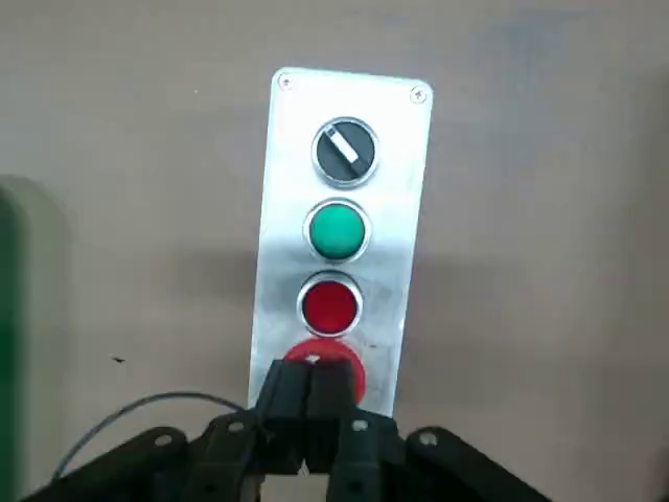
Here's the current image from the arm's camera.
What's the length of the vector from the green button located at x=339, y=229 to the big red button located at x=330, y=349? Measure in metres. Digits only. 0.052
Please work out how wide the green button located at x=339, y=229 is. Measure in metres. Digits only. 0.023
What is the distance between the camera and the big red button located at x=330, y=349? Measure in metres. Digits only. 0.175
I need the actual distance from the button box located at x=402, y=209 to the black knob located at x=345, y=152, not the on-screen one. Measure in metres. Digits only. 0.039
